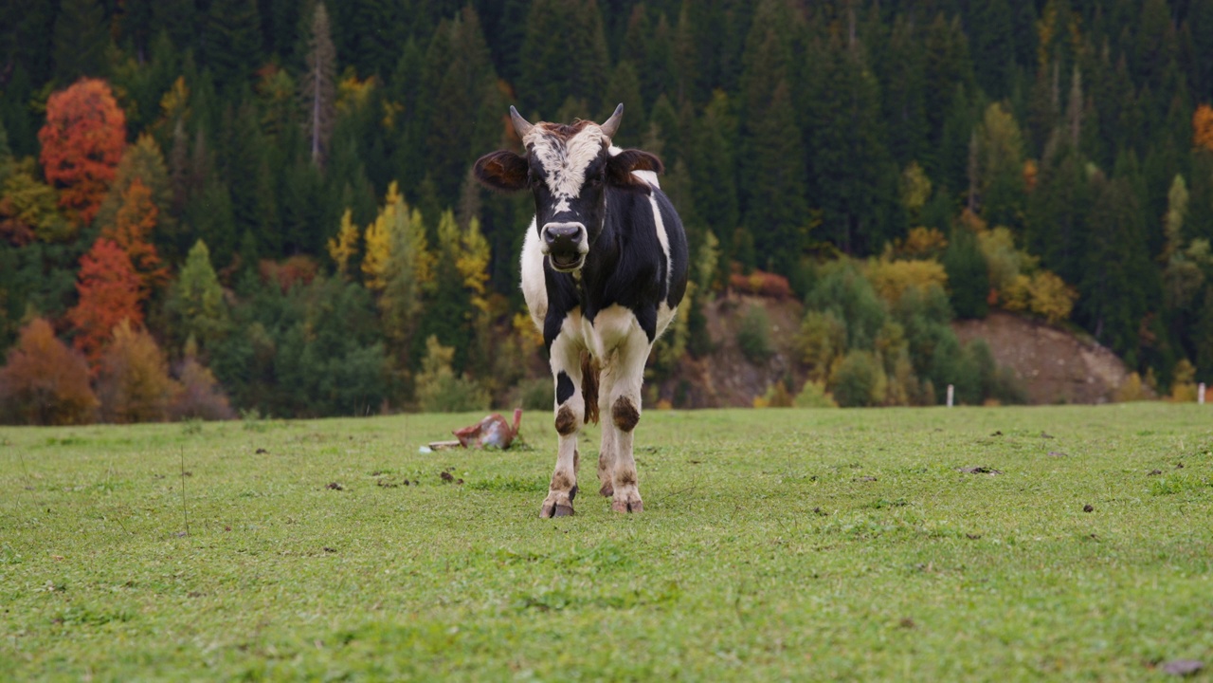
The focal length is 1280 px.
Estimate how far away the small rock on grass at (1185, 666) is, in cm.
575.8
